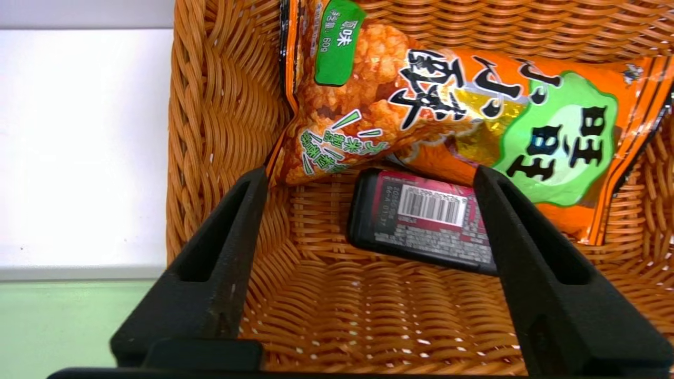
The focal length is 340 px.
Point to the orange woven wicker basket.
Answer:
(221, 116)

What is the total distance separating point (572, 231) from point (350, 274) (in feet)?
0.427

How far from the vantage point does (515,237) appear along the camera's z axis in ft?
0.298

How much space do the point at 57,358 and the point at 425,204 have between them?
24.9cm

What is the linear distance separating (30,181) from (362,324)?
238 millimetres

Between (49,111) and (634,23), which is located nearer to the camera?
(634,23)

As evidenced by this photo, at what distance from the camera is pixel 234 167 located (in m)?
0.167

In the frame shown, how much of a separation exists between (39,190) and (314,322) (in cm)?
20.9

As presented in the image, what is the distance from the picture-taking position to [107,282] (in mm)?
218

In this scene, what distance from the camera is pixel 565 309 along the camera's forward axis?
0.068 meters

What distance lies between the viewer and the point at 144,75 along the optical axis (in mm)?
234

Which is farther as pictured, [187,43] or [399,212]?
[399,212]

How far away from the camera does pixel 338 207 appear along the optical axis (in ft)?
0.704

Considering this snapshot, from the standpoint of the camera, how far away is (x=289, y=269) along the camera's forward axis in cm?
19.6

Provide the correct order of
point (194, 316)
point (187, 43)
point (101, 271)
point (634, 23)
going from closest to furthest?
point (194, 316) → point (187, 43) → point (634, 23) → point (101, 271)

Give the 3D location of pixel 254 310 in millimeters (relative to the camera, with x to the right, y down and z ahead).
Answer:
(-40, 56, 159)

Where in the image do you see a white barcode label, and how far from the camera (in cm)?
(432,206), 19.4 cm

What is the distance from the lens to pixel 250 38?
6.93 inches

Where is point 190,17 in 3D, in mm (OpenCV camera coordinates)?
(-63, -73, 143)
